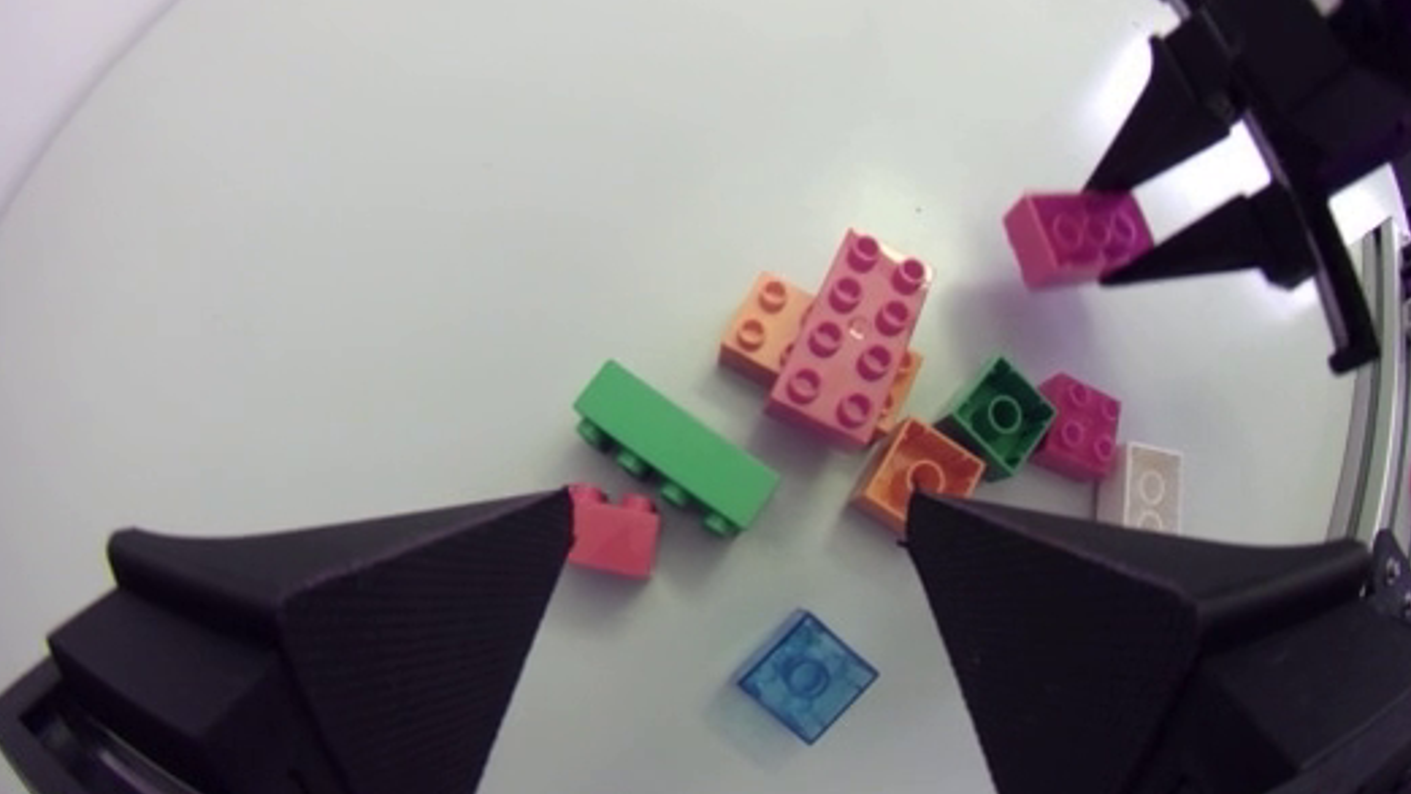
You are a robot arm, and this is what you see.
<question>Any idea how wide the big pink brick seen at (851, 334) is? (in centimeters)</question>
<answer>About 3.2 centimeters</answer>
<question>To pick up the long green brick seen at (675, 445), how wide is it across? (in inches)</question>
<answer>About 0.8 inches</answer>
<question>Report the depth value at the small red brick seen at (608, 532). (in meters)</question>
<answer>About 0.167 meters</answer>
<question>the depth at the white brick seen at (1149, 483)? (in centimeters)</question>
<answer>About 19.1 centimeters</answer>
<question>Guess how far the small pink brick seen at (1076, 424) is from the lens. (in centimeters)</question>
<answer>About 19.5 centimeters</answer>
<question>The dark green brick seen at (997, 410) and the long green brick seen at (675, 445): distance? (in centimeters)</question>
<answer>About 11.3 centimeters</answer>
